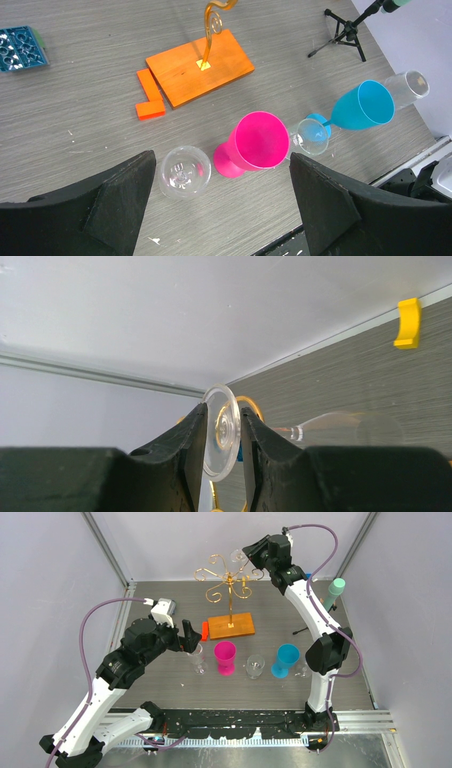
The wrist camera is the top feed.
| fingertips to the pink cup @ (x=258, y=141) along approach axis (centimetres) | 15.6 |
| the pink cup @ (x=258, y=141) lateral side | right |
